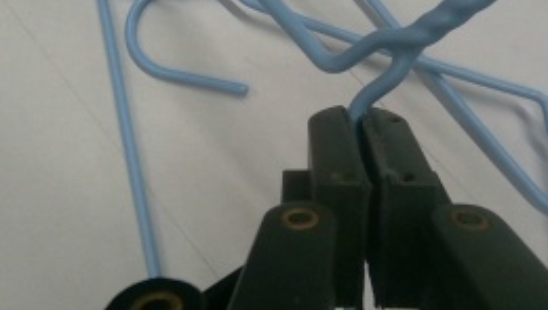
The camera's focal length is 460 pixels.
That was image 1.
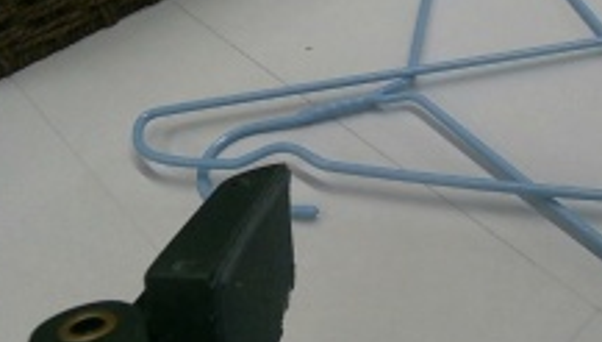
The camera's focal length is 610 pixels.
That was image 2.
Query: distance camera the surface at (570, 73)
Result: around 261mm
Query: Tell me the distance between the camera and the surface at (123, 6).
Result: around 352mm
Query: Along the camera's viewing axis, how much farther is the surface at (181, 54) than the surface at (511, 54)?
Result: around 52mm
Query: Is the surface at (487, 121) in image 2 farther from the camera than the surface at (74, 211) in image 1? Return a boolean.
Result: true
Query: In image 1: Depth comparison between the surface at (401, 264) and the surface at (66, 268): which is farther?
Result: the surface at (66, 268)
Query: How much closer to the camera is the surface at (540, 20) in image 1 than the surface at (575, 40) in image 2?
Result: 74mm
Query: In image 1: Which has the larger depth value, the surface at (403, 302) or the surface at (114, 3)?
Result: the surface at (114, 3)
